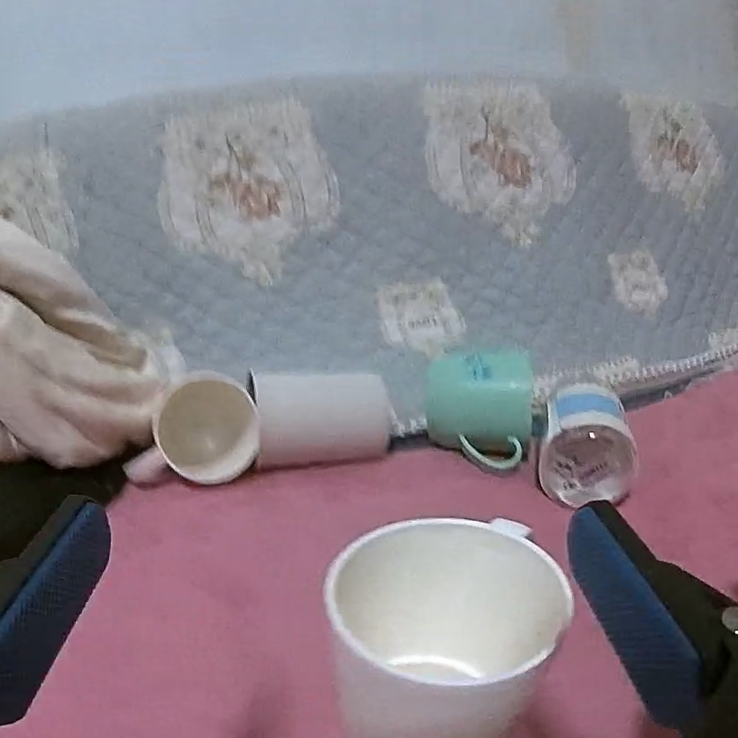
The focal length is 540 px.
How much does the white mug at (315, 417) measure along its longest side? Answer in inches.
4.2

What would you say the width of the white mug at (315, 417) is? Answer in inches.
2.8

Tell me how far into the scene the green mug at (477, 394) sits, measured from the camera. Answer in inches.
17.1

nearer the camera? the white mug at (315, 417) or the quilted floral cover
white mug

